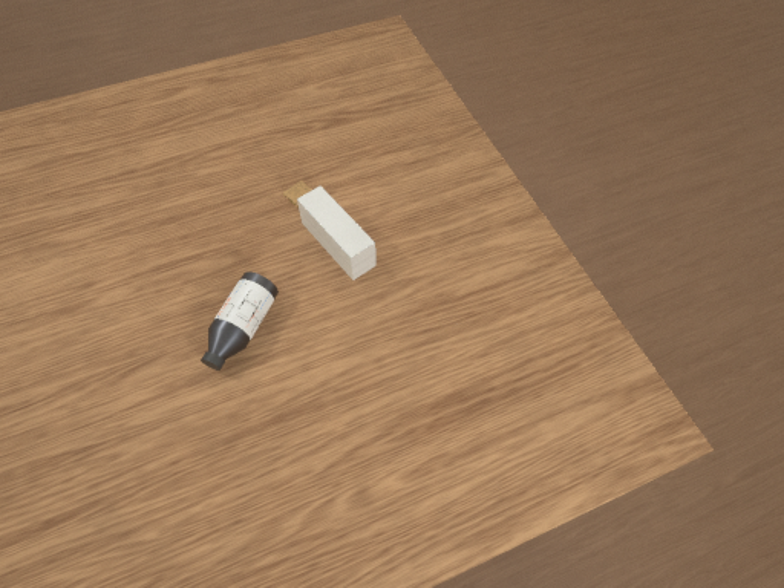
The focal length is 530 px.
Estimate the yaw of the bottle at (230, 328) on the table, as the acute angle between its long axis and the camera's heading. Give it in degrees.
21 deg
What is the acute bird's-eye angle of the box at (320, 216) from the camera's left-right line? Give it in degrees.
52 deg
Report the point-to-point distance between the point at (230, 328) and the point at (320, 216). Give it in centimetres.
22.3 cm
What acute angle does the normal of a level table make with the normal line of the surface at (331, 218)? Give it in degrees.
0 deg
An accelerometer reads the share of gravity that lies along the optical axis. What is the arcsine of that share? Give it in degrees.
59 deg
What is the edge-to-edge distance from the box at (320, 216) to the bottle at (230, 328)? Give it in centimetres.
10.8 cm
